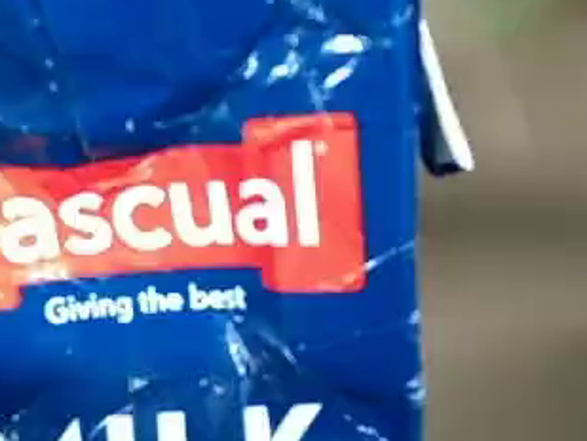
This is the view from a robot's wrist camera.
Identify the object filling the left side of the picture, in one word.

Carton

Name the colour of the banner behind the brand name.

Red

How far back from the lens is the blue-and-white milk carton at (x=168, y=314)? Roughly is fine.

3in.

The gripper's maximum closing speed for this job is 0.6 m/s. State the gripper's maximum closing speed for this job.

0.6 m/s

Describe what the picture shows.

A close-up of a crinkled blue milk package with a red Pascual logo and the slogan "Giving the best", against a blurry brownish background.

Tell me if the point at (x=534, y=345) is farther away than the point at (x=213, y=113). (Y/N)

Y.

I want to know how far the blue-and-white milk carton at (x=168, y=314) is from the point at (x=473, y=162). Roughly is fine.

28in.

